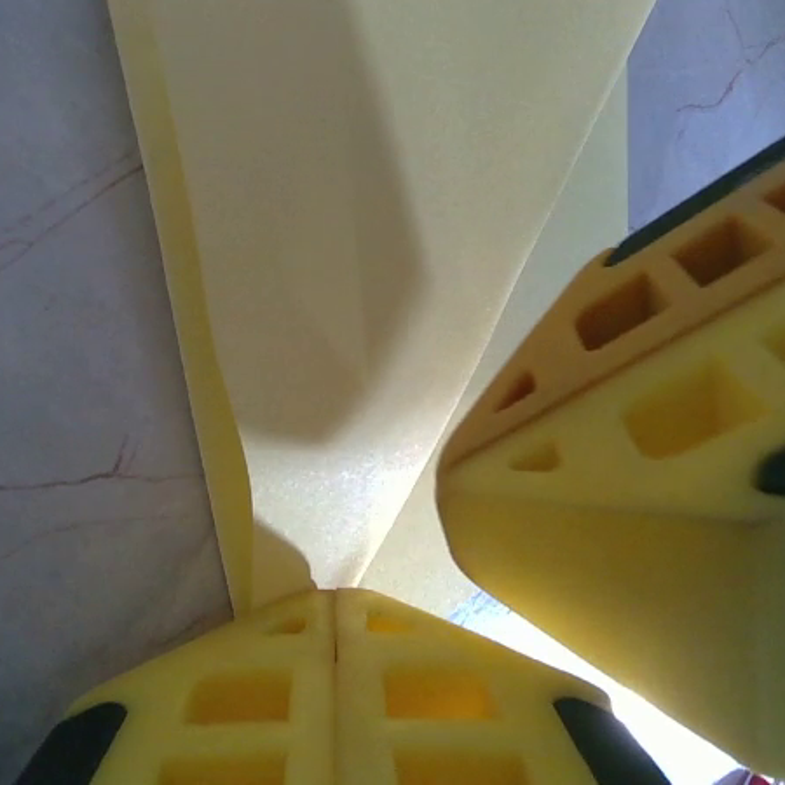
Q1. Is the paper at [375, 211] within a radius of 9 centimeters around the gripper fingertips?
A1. Yes.

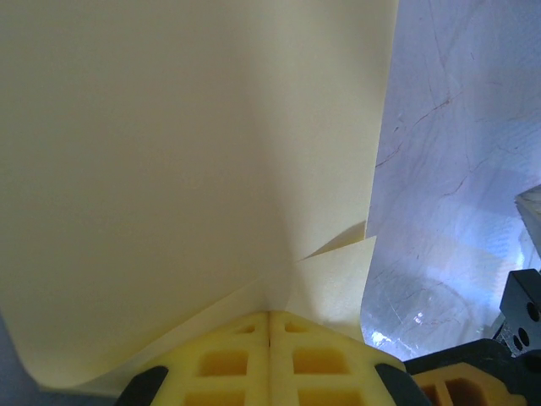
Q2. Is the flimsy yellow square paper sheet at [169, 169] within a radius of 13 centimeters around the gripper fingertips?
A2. Yes.

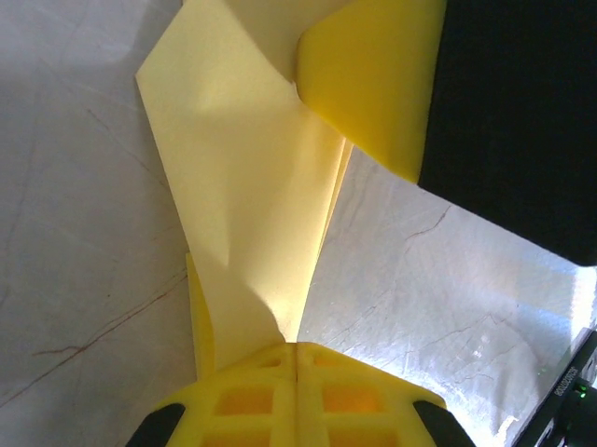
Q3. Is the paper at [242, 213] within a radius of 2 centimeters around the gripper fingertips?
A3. No.

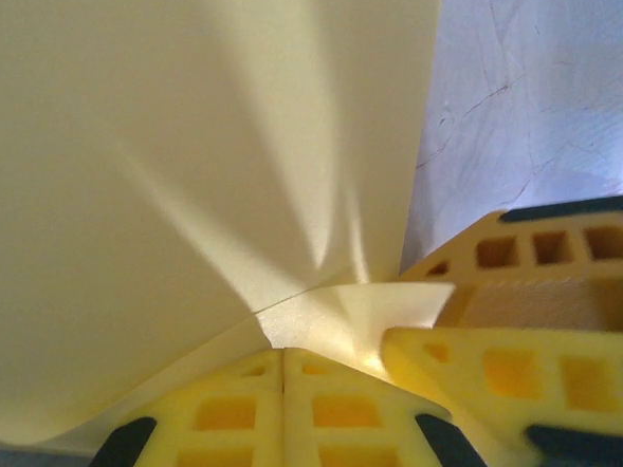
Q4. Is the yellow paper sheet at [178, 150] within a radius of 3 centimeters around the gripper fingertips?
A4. No.

